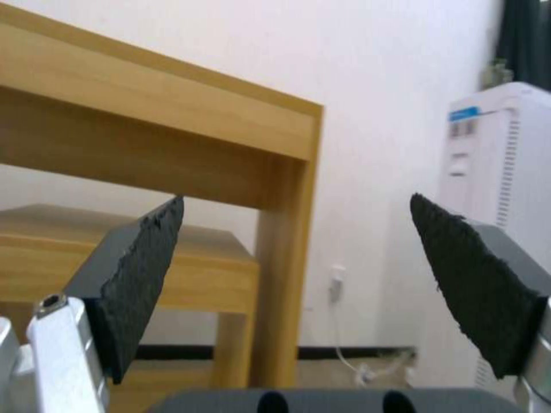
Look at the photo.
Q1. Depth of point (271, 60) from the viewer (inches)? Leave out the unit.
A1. 49

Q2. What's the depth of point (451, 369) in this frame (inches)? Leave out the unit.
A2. 39

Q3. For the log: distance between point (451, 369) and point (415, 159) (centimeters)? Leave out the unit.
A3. 83

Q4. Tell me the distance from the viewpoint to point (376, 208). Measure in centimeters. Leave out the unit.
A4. 148

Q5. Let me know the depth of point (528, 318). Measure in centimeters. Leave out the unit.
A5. 7

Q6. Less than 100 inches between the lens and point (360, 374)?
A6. yes

